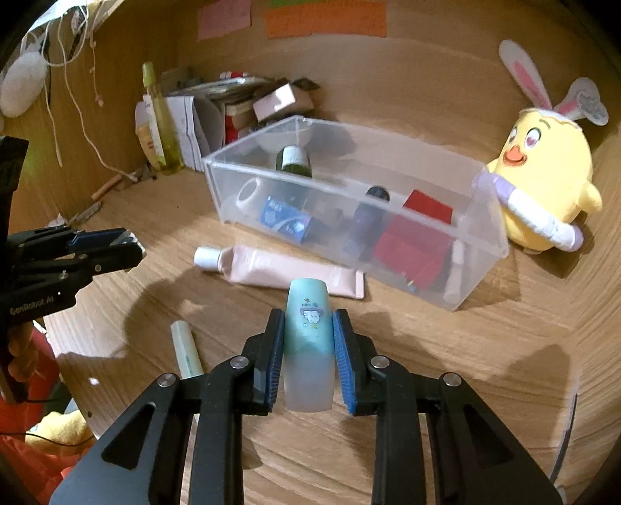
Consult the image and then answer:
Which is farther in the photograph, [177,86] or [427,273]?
[177,86]

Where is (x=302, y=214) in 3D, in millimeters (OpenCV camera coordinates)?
(-3, -34, 187)

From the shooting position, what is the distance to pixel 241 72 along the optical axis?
0.351m

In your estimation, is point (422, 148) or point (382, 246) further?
point (422, 148)

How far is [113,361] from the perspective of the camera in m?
0.139

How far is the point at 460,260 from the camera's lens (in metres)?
0.134

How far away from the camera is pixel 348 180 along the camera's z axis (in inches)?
12.11

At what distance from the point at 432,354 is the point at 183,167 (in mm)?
464

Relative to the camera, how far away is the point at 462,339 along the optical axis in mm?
149

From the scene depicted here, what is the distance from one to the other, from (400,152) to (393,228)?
6.14 inches

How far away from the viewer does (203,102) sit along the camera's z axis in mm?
275

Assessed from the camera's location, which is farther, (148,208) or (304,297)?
(148,208)

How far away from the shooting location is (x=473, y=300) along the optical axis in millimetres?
172

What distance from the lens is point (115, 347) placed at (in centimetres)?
14.8

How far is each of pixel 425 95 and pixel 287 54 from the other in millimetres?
237

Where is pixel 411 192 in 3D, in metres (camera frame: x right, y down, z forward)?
(0.122, -0.075, 0.250)

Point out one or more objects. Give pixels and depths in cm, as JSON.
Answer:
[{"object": "teal tube", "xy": [307, 333], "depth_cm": 10.8}]

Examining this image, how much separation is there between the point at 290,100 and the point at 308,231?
0.755ft
